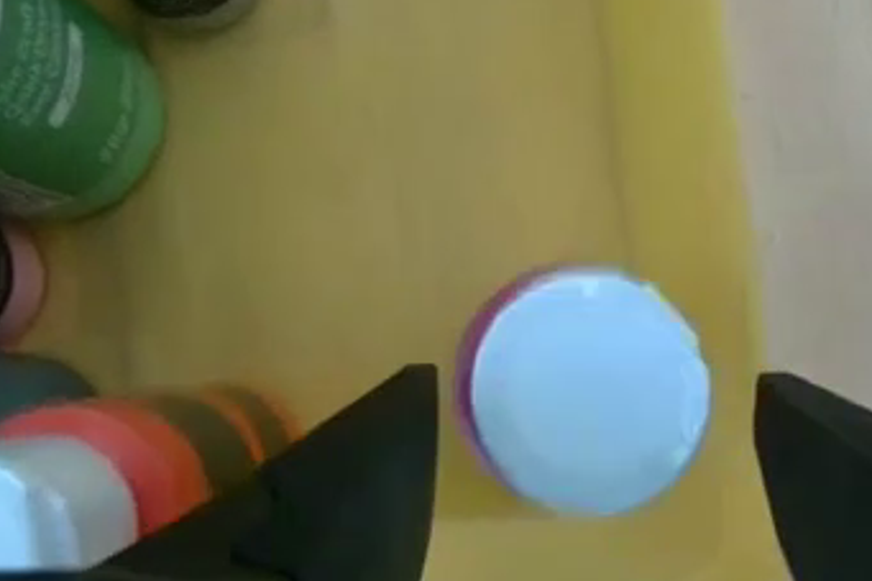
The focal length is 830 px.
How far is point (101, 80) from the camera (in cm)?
16.1
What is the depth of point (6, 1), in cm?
12.9
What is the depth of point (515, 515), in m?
0.187
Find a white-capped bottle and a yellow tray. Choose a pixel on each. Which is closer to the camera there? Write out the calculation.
White-capped bottle: pixel (579, 380), depth ≈ 10.4 cm
Yellow tray: pixel (464, 95), depth ≈ 19.9 cm
Comparison: 10.4 < 19.9
Closer to the camera: white-capped bottle
